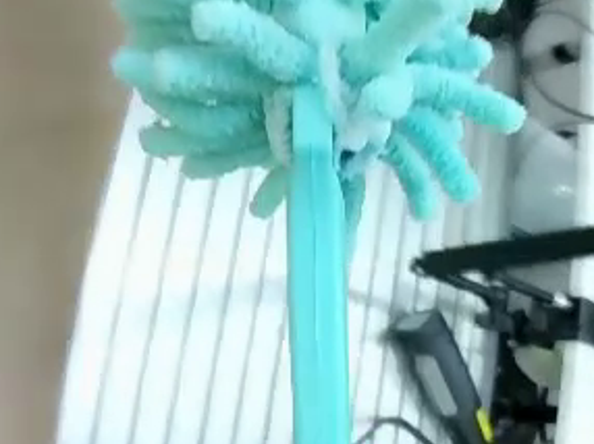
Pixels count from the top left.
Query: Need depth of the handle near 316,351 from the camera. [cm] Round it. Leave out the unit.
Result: 12
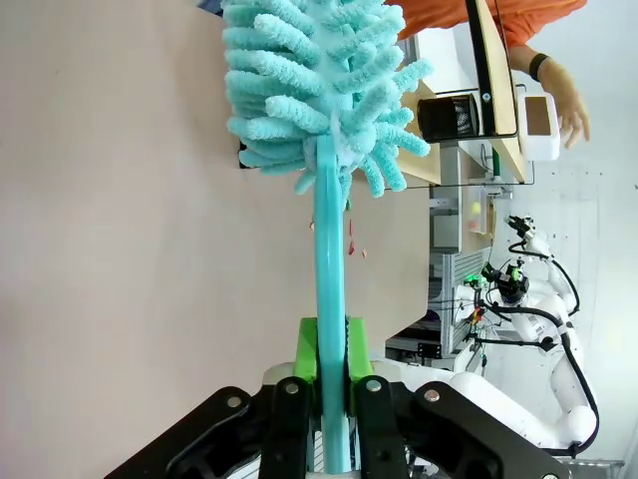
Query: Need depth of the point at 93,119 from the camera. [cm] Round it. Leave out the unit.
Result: 32
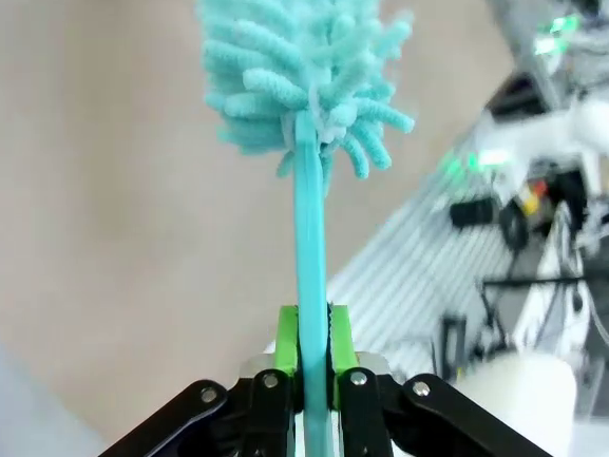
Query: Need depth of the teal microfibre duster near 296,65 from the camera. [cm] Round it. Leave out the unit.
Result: 12
